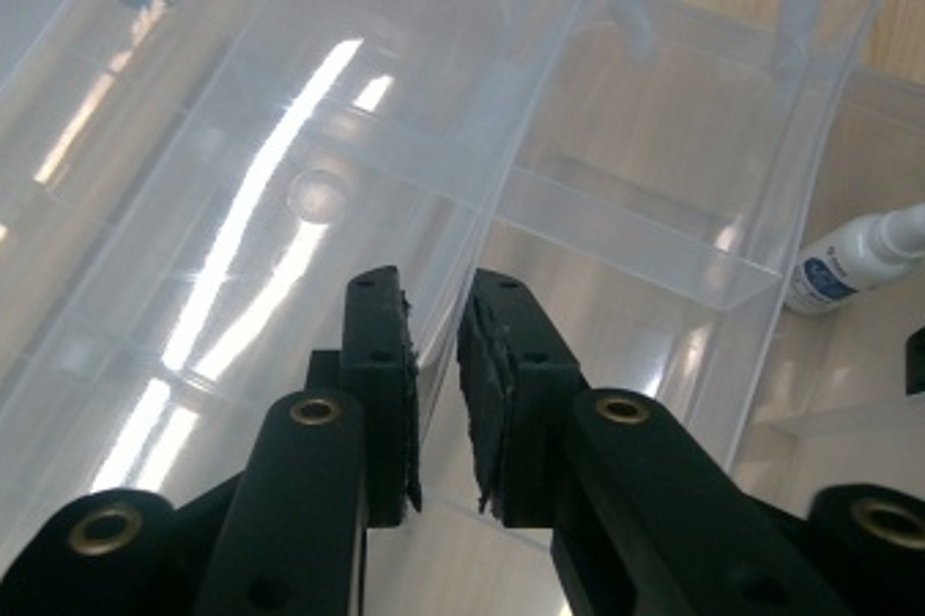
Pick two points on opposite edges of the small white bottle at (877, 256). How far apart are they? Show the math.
Real size ≈ 2.8 cm
Endpoints: (860, 219), (889, 281)
Apparent size = √((889 - 860)² + (281 - 219)²) = 68 px
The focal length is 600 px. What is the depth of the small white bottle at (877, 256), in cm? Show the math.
Depth = focal length × real size / apparent size = 600 × 2.8 / 68 = 24.7 cm
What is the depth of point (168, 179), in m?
0.307
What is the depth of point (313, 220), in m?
0.296
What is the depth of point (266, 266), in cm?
29.3
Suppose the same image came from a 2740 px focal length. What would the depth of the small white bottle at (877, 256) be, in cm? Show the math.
Depth = focal length × real size / apparent size = 2740 × 2.8 / 68 = 112.8 cm
